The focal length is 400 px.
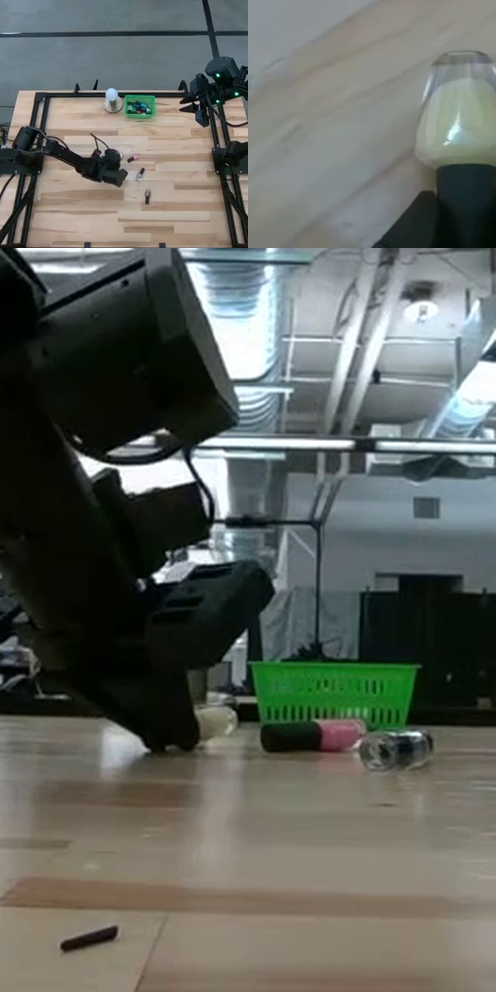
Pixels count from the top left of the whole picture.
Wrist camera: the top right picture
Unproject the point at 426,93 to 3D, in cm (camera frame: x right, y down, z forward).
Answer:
(1.5, -0.8, 10.5)

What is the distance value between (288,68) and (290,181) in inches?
1.31

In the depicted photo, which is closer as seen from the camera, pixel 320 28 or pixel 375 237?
pixel 375 237

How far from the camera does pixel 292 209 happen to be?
10.2 cm

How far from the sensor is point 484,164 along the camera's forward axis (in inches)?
3.71

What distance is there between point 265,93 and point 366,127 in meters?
0.03

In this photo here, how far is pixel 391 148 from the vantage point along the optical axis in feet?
0.34

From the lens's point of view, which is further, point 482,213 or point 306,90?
point 306,90

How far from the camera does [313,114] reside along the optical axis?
0.364ft

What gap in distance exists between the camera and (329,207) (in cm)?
10.1

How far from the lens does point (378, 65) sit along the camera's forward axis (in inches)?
4.47

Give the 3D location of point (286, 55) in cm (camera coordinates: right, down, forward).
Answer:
(-2.4, -2.0, 12.0)

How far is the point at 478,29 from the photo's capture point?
0.11m

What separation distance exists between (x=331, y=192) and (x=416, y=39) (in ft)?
0.16

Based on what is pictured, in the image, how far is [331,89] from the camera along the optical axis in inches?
4.45

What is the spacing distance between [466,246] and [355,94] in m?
0.05
